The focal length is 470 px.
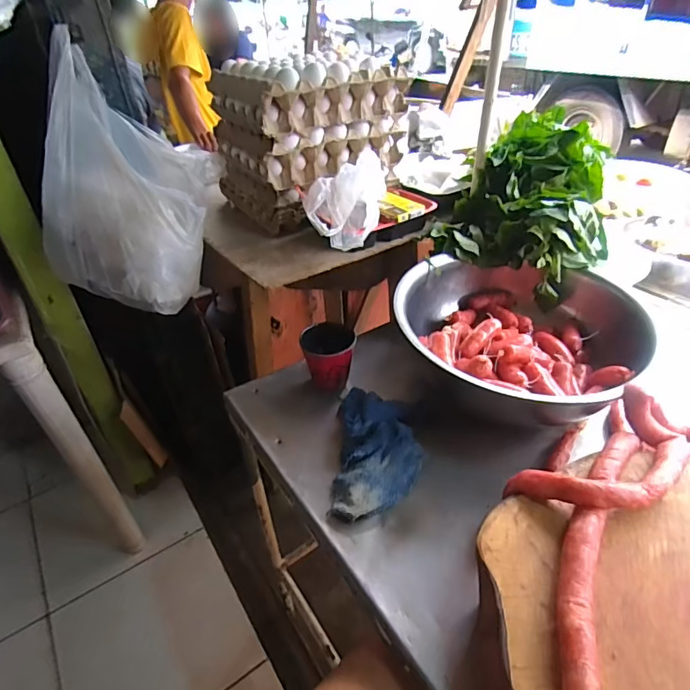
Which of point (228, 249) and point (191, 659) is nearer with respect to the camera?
point (228, 249)

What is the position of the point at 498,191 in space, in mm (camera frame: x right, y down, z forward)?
(274, -274, 835)

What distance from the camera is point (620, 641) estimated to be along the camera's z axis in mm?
373

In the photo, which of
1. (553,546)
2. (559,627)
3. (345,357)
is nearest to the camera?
(559,627)

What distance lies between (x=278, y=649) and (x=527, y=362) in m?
0.868

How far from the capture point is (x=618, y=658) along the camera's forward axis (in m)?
0.364

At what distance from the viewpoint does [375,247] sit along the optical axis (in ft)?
2.750

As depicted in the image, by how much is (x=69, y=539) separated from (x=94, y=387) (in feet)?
1.436

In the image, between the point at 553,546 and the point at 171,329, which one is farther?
the point at 171,329

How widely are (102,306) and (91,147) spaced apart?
39.6 centimetres

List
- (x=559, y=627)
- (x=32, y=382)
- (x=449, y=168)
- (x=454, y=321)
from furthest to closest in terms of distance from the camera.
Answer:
(x=449, y=168), (x=32, y=382), (x=454, y=321), (x=559, y=627)

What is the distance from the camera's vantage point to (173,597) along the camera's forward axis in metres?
1.116

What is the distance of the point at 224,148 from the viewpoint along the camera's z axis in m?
0.953

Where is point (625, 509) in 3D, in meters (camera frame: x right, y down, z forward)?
(0.276, 0.162, 0.459)

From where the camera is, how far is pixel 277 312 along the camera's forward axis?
1278 mm

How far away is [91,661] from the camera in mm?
1030

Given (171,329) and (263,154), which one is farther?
(171,329)

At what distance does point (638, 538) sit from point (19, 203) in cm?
109.4

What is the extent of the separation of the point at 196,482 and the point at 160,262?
769 mm

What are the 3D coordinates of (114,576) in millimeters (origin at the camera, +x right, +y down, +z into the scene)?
(-579, 581, 1171)

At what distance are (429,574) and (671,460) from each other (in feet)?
0.930

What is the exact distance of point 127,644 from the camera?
105.4 centimetres

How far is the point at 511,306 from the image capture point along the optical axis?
0.845 meters
